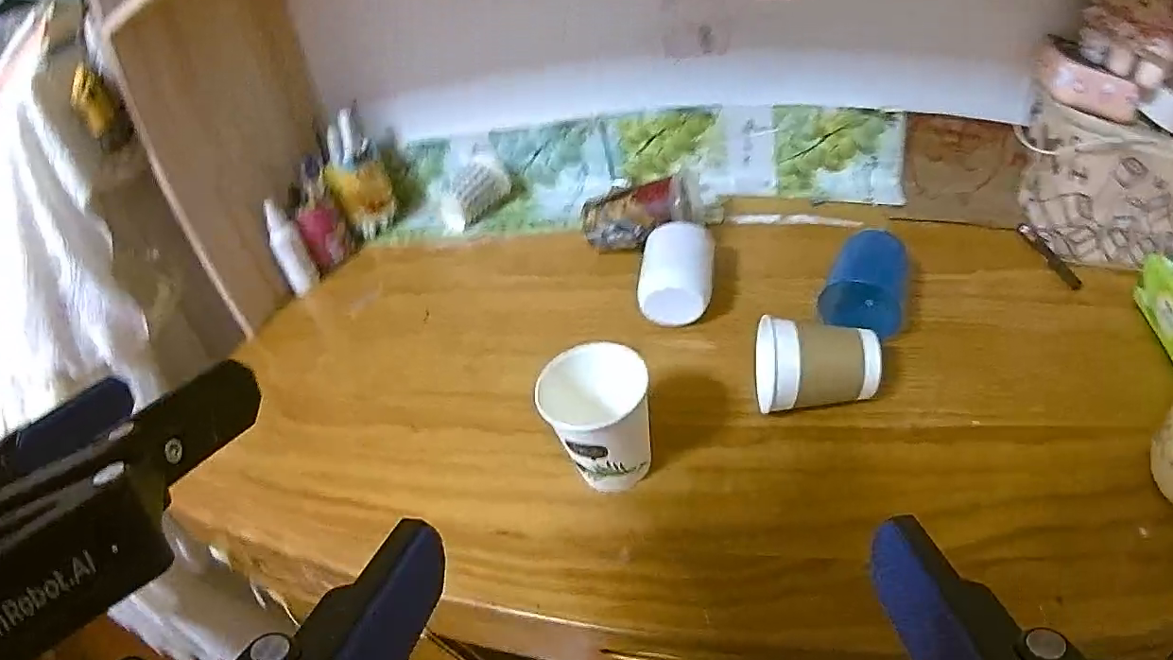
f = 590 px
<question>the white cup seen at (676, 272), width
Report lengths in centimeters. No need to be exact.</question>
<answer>6 centimetres</answer>
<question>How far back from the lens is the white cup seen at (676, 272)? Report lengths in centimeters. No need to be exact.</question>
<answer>50 centimetres</answer>
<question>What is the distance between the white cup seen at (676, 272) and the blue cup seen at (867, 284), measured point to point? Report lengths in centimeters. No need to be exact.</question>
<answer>16 centimetres</answer>
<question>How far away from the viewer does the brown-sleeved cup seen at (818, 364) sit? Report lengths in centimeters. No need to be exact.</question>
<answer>40 centimetres</answer>
